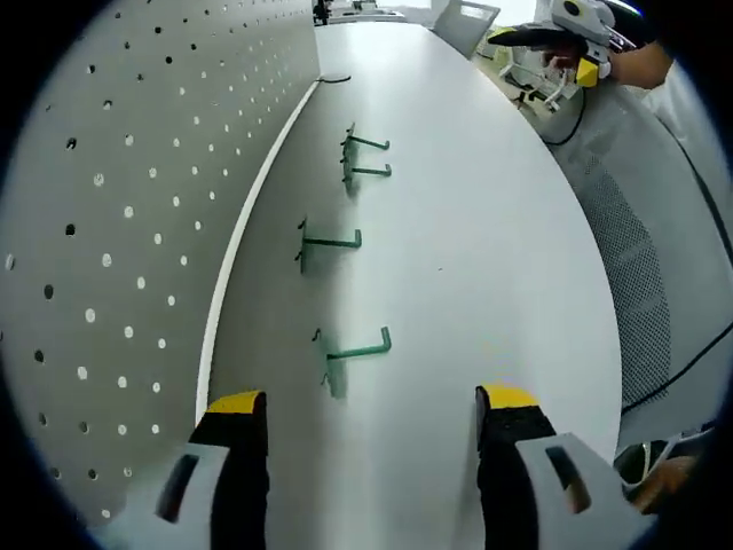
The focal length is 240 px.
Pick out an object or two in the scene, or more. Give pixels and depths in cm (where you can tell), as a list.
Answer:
- long white desk (480, 229): 17.9 cm
- chair (464, 17)

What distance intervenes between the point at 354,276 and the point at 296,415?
0.325 feet

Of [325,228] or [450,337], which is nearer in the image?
[450,337]

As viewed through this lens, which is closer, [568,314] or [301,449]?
[301,449]

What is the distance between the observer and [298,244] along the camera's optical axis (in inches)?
6.90

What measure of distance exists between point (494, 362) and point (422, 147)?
0.21 metres

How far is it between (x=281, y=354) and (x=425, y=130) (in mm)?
269

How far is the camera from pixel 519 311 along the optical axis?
15.1cm

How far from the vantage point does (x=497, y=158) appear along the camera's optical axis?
0.22m

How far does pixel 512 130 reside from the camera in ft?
0.82

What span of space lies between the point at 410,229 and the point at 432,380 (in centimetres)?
10.9

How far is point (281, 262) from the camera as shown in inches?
6.67

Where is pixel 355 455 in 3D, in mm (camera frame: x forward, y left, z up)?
(117, 9, -105)

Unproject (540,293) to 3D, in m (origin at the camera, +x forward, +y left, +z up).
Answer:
(0.155, -0.132, -0.011)

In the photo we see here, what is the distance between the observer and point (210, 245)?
0.14 metres

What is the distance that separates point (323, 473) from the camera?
0.11 metres

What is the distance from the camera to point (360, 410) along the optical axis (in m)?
0.13

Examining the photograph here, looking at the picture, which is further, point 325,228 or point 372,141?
point 372,141
